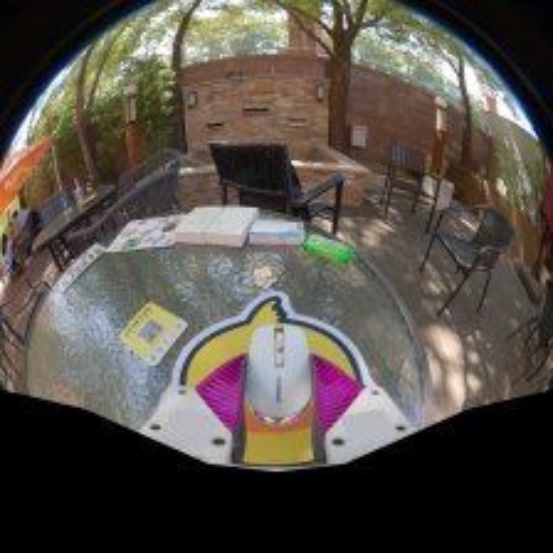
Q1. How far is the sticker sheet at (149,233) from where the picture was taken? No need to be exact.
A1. 18 in

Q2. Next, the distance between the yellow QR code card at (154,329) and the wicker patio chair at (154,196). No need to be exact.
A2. 26 in

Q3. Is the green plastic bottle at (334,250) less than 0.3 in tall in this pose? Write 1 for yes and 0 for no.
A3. 0

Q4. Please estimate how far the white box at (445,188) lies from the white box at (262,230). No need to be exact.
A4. 136 in

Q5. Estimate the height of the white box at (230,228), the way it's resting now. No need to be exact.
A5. 1 in

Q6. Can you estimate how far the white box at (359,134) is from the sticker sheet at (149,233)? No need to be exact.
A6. 170 in

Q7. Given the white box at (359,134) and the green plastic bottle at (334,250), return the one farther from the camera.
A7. the white box

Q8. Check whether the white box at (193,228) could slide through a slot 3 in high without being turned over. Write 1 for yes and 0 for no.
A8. 1

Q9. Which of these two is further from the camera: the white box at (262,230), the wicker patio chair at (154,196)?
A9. the wicker patio chair

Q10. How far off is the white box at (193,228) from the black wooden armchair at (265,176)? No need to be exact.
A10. 22 in

